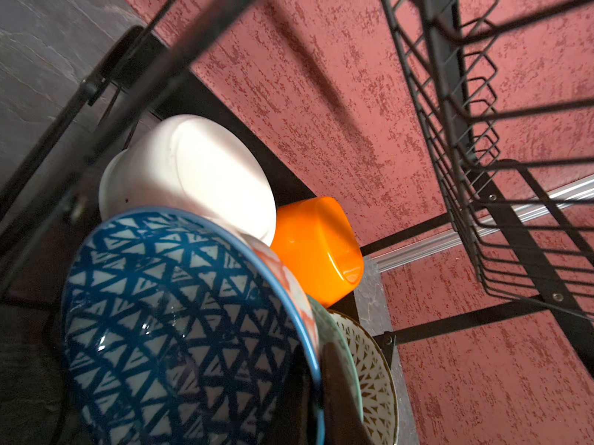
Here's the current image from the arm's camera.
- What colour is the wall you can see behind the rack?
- Pinkish red
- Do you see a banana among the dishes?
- No, there isn't one.
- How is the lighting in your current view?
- It is uneven, with a lit wall and darker shadows toward the bottom.
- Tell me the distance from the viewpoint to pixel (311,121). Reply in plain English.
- Roughly 0.401 m.
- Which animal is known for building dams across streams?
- The beaver
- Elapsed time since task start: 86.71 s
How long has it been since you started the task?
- 86.71 seconds
